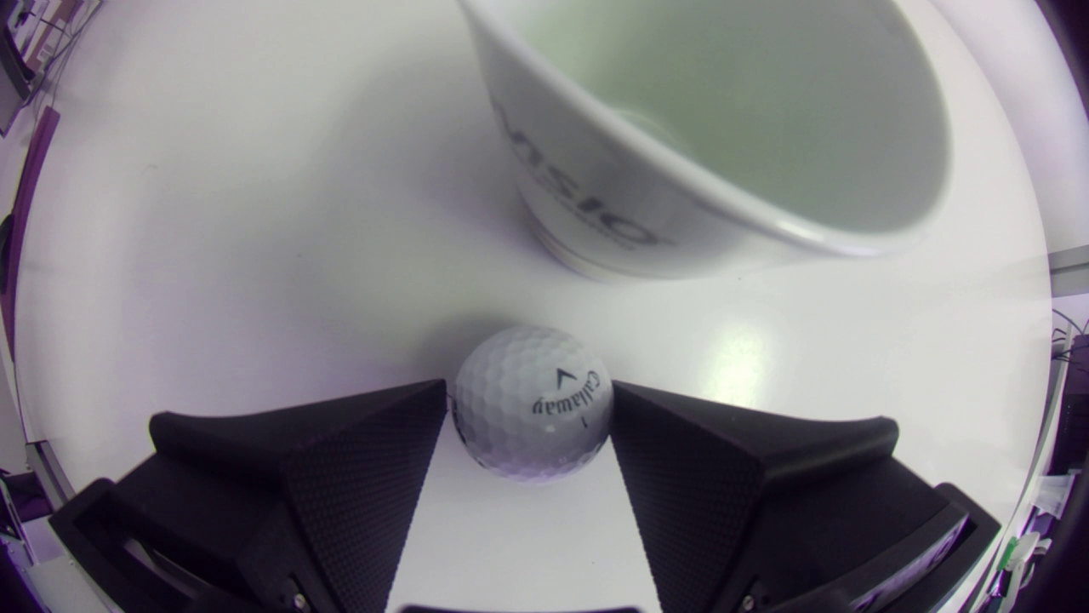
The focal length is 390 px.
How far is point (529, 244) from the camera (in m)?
0.128
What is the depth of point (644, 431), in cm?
9.1
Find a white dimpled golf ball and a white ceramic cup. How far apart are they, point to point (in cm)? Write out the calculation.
White dimpled golf ball: at (531, 384), depth ≈ 9.8 cm
White ceramic cup: at (724, 126), depth ≈ 10.0 cm
Difference in the image plane ≈ 9.4 cm
Depth difference = 10.0 − 9.8 = 0.2 cm
Straight-line distance = √(difference in the image plane² + depth difference²) = √(9.4² + 0.2²) = 9.4 cm
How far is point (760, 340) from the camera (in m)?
0.125
